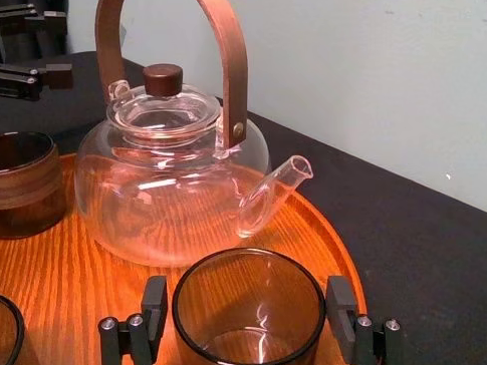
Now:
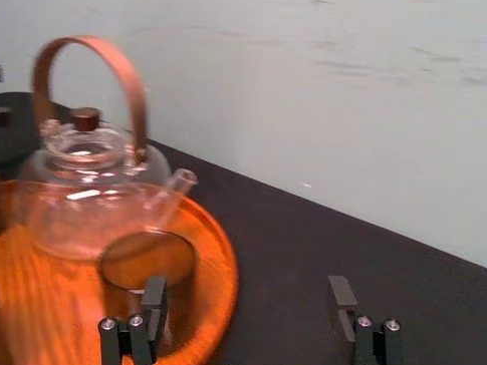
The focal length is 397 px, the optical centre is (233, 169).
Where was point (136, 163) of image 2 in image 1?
[228, 144]
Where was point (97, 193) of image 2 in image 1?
[175, 181]
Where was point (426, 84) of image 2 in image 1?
out of view
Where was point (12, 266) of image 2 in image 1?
[70, 265]
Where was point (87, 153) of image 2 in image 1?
[164, 127]
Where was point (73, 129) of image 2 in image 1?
[147, 94]
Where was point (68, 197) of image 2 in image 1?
[137, 185]
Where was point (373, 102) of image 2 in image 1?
out of view
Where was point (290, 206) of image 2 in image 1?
[424, 203]
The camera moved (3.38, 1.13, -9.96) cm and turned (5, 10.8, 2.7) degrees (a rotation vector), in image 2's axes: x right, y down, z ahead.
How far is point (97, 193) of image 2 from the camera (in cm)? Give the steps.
Match in image 1: (175, 181)
Lens distortion: small
Without the rotation = (175, 181) rotated by (-5, -10.8, -2.7) degrees = (96, 222)
Shift in y = 222 - 193 = 29 px
Pixels from centre = 222 - 169 = 53 px
Depth = (focal length * move down - pixels from centre * move ahead) / shift = (397 * 1.13 - 53 * (-9.96)) / 29 = (448.61 - (-527.88)) / 29 = 976.49 / 29 = 33.7 cm
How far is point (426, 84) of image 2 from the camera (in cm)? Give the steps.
Match in image 1: out of view, so can't triangulate
Depth by eye ~ 37.2 cm
